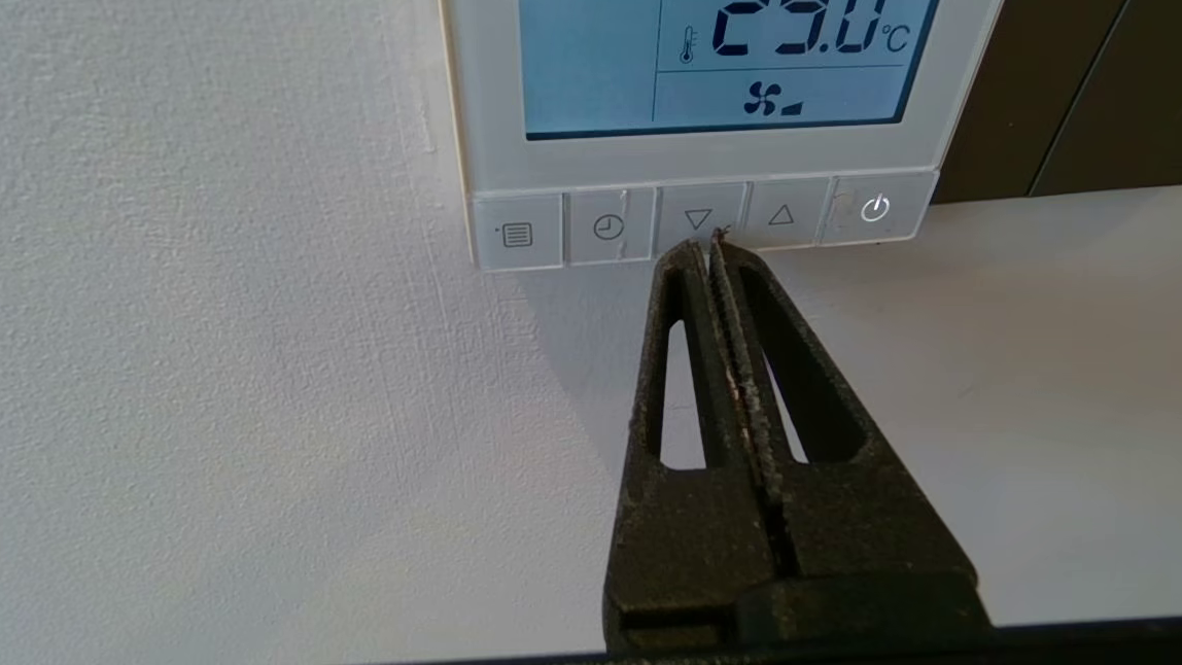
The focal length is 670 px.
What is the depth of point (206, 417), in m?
0.15
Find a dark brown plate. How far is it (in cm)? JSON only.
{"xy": [1105, 59], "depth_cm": 12.2}
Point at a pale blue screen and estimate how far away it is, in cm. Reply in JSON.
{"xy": [590, 27], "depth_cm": 9.6}
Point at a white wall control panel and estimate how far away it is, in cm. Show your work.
Position in the image: (714, 155)
Edge pixels: (452, 97), (967, 97)
Apparent span = 967 − 452 = 515 px
Actual span ≈ 8.6 cm
Depth = focal length × actual span ÷ apparent span = 670 × 8.6 ÷ 515 = 11.2 cm
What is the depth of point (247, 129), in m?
0.11
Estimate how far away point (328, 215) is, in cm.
12.4
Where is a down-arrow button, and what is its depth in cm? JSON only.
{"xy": [698, 218], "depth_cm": 11.8}
